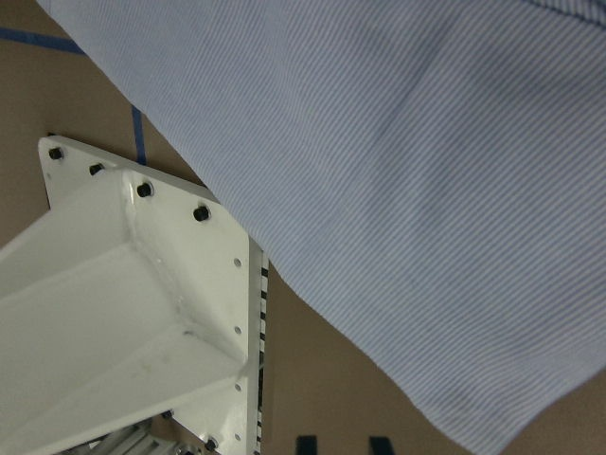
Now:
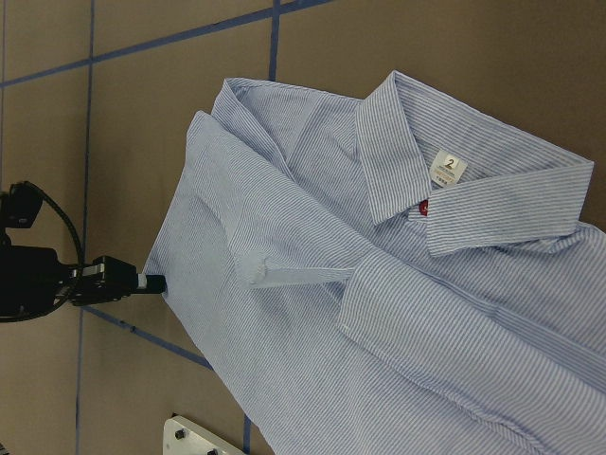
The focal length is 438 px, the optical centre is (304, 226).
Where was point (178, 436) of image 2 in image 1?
[53, 156]
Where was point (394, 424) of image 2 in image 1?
[338, 44]
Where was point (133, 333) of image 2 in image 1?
out of view
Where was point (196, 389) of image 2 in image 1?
[67, 90]
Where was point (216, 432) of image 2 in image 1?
[100, 145]
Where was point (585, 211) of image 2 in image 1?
out of view
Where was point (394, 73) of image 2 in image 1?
out of view
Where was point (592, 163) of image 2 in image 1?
out of view
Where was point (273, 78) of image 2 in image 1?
out of view
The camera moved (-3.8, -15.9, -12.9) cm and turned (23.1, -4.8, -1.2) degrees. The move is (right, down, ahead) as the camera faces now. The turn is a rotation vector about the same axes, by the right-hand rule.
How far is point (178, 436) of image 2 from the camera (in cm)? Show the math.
Same point in image 1: (53, 156)
Lens distortion: small
Corrected for the turn = (53, 156) rotated by (-23.1, 4.8, 1.2) degrees = (96, 330)
Disparity in y = 330 - 436 = -106 px
Pixels from centre = 330 - 226 = 104 px
Depth = (focal length · move down - pixels from centre · move ahead) / disparity = (438 · (-15.9) - 104 · (-12.9)) / (-106) = (-6964.2 - (-1341.6)) / (-106) = -5622.6 / (-106) = 53.0 cm
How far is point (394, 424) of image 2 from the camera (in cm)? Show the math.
Same point in image 1: (338, 44)
Lens distortion: small
Corrected for the turn = (338, 44) rotated by (-23.1, 4.8, 1.2) degrees = (373, 230)
Disparity in y = 230 - 424 = -194 px
Pixels from centre = 230 - 226 = 4 px
Depth = (focal length · move down - pixels from centre · move ahead) / disparity = (438 · (-15.9) - 4 · (-12.9)) / (-194) = (-6964.2 - (-51.6)) / (-194) = -6912.6 / (-194) = 35.6 cm
